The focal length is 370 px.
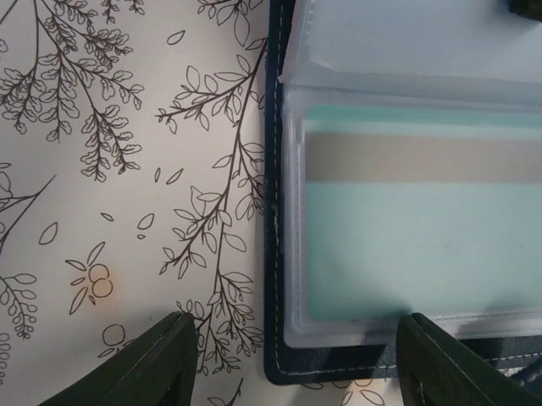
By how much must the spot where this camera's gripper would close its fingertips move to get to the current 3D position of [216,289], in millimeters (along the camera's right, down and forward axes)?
(-22, -11, 6)

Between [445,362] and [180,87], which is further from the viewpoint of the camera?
[180,87]

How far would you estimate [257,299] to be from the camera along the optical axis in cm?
10.2

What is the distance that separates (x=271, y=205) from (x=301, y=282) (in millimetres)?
23

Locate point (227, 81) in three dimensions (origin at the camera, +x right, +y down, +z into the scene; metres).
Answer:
(-0.012, -0.033, 0.101)

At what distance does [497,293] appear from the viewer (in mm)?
99

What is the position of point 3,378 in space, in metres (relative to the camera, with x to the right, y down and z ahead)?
(-0.066, 0.044, 0.094)

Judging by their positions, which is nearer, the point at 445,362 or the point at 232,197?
the point at 445,362

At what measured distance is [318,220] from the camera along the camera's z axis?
0.094 meters

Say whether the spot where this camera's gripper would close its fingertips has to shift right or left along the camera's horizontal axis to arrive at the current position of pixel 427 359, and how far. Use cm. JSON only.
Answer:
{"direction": "right", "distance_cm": 2.5}

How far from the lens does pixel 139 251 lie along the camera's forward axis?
0.321ft

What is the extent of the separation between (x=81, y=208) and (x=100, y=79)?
0.111 feet

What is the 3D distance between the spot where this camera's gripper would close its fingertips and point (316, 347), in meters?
0.008

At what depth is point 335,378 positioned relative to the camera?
0.103 meters

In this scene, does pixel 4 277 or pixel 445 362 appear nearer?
pixel 445 362

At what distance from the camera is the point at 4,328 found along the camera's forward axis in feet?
0.308

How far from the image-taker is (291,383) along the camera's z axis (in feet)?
0.334

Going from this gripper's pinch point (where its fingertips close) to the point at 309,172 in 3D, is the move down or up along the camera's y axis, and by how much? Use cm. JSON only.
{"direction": "up", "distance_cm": 4.2}

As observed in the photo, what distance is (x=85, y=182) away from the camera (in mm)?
96

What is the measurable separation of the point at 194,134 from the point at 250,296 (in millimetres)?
47

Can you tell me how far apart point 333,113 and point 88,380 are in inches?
3.15

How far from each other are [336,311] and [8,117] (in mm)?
96

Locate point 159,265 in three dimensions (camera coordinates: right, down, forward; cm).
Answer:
(-2.9, 1.6, 9.9)

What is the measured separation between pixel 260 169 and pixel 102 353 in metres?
0.064

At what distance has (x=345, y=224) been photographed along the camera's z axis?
95 mm
